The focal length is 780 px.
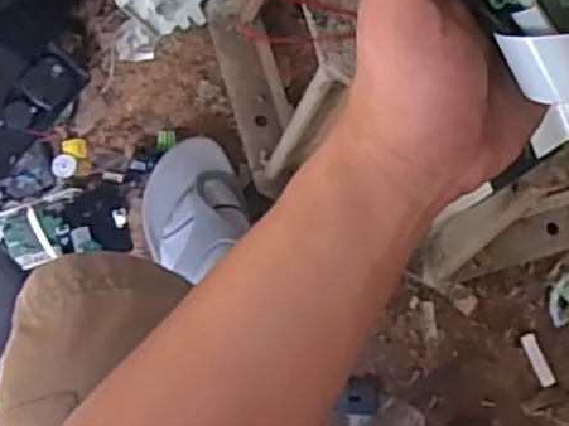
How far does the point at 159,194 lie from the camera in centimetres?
81.4

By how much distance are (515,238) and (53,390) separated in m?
0.604

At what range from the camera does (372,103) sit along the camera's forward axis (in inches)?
10.51

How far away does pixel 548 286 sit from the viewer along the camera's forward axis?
2.747 ft

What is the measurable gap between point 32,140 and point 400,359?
44.1 centimetres

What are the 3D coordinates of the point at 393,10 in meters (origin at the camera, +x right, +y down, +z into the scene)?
(0.035, -0.064, 0.242)

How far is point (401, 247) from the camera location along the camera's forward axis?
0.287 meters

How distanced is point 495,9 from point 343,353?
13.3 cm

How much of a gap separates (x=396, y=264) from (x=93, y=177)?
614 mm

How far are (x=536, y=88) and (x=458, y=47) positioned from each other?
40 millimetres

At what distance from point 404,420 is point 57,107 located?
0.474 meters

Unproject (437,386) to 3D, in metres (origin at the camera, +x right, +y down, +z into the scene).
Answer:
(0.155, 0.173, 0.819)

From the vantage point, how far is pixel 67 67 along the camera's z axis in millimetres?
801

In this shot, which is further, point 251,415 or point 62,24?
point 62,24

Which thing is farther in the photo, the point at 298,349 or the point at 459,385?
the point at 459,385

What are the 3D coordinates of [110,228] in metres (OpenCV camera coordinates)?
(-0.183, 0.015, 0.825)

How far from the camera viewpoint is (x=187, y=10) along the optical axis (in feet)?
2.720

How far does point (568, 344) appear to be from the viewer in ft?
2.724

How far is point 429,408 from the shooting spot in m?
0.815

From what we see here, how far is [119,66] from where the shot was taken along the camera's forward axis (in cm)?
85.5

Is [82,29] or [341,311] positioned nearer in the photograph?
[341,311]
